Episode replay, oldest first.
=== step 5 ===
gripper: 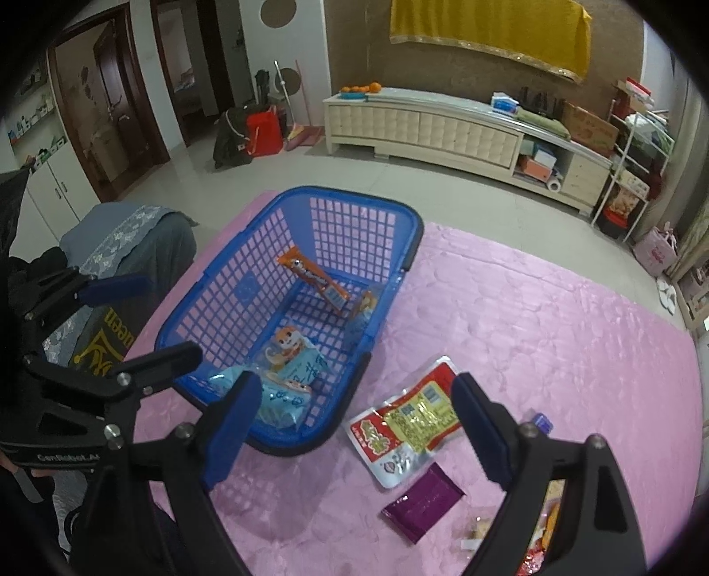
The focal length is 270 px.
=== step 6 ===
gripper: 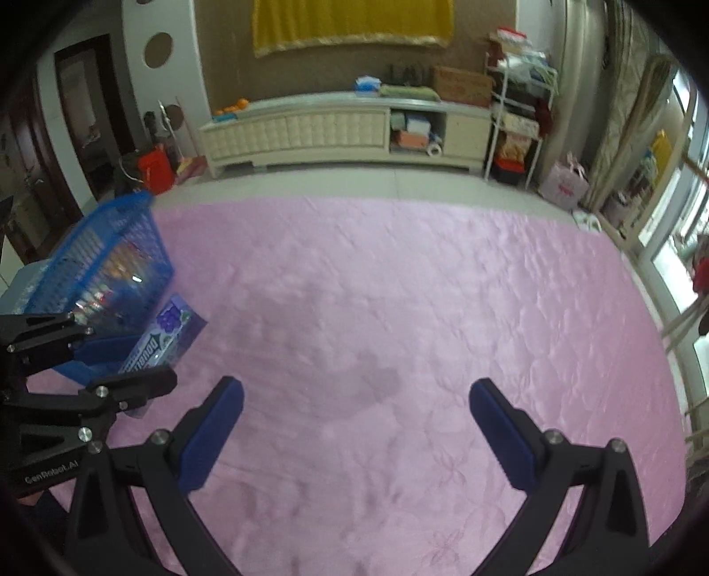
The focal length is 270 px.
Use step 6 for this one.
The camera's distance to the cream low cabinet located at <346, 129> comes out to 121.9 cm.
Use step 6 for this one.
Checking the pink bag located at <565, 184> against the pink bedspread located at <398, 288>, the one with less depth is the pink bedspread.
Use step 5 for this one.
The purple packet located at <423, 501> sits 20.0 cm from the camera.
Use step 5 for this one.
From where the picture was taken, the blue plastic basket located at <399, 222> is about 27.4 cm away.
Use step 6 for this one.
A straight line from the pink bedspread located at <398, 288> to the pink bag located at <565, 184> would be 149.3 cm long.
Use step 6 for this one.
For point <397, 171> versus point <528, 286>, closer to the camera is point <528, 286>.
